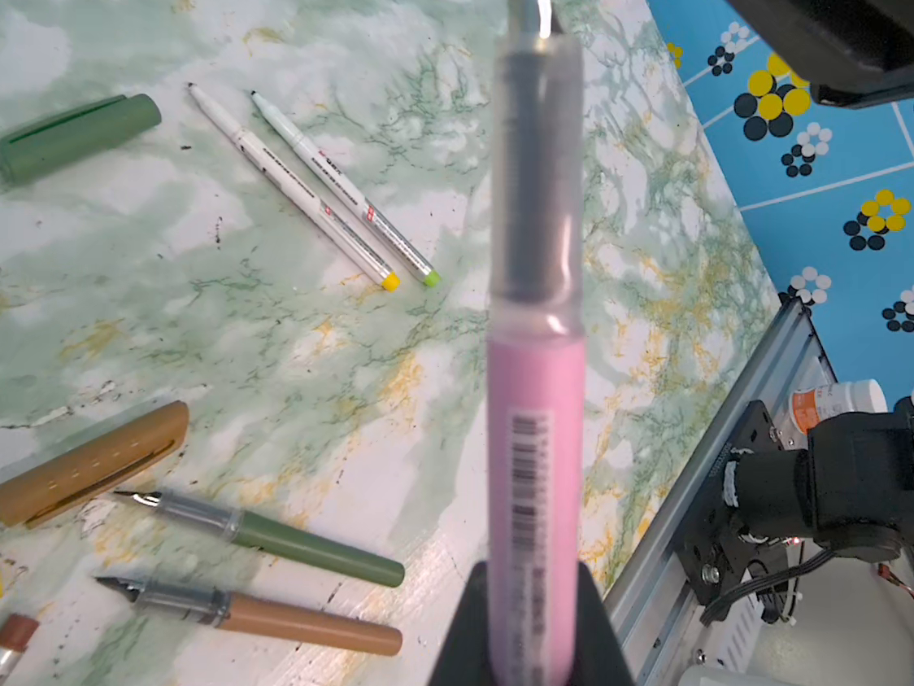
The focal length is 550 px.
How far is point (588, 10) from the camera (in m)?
0.535
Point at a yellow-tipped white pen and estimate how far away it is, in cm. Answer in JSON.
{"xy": [294, 185], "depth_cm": 26.9}
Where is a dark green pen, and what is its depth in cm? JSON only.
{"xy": [286, 541], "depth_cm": 22.4}
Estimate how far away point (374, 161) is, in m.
0.316
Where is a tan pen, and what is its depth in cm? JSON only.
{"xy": [270, 617], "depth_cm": 21.2}
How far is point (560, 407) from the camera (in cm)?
6.3
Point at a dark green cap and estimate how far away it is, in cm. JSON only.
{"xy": [79, 134], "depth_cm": 21.3}
